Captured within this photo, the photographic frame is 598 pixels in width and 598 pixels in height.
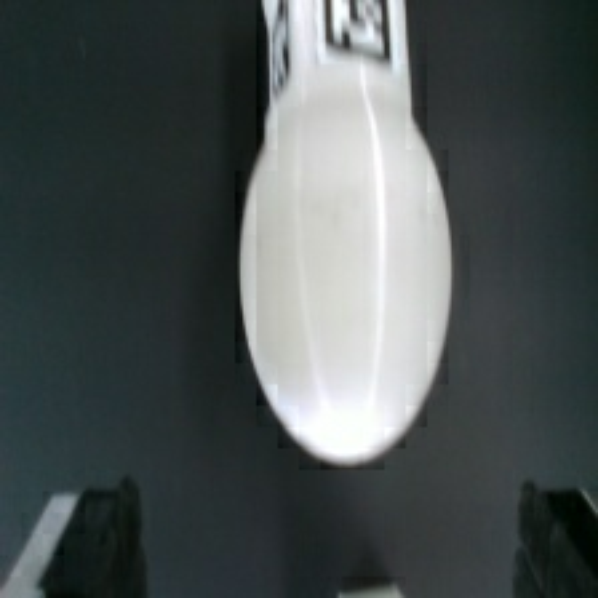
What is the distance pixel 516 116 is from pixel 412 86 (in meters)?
0.04

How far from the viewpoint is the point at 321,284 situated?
0.10 metres

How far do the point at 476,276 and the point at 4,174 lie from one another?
17.3cm

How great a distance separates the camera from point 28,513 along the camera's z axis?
143 millimetres

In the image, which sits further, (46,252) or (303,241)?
(46,252)

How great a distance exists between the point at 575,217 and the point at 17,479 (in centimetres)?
20.9

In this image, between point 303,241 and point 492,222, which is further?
point 492,222

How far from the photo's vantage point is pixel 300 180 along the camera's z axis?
10.0 centimetres

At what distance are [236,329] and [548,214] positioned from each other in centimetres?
12.1

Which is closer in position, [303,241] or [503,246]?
[303,241]

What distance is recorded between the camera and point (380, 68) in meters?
0.11

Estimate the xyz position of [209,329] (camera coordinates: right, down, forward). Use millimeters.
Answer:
(-34, 7, 151)

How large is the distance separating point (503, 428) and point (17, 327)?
0.571 ft

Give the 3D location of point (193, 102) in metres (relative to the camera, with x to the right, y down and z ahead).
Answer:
(-0.040, -0.040, 0.155)

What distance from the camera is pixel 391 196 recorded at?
10.0cm

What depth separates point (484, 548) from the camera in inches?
5.97

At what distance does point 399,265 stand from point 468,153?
7.8cm

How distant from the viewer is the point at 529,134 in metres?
0.16

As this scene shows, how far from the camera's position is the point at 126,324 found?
0.15 meters

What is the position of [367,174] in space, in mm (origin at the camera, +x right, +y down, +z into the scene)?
(15, -16, 99)

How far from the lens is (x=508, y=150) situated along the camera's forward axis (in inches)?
6.39
